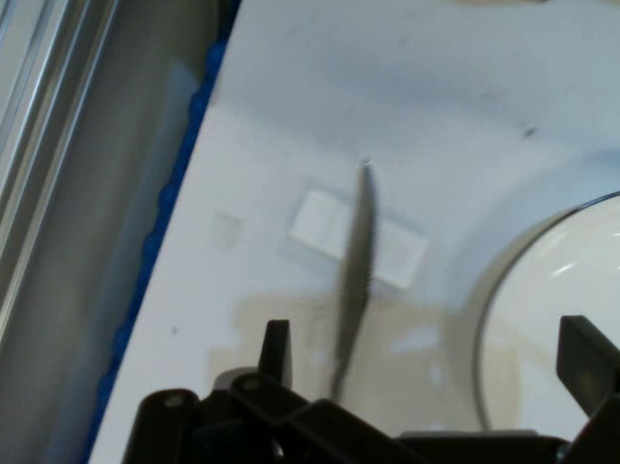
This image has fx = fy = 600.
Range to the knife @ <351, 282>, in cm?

34.6 cm

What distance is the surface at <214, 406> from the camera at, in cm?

12.9 cm

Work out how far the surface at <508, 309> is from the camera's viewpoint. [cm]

31.7 cm

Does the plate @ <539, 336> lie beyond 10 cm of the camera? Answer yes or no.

yes

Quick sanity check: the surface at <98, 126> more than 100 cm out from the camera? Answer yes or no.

no

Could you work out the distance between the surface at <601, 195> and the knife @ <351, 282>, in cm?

14.0 cm

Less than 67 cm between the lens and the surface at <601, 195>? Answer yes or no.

yes

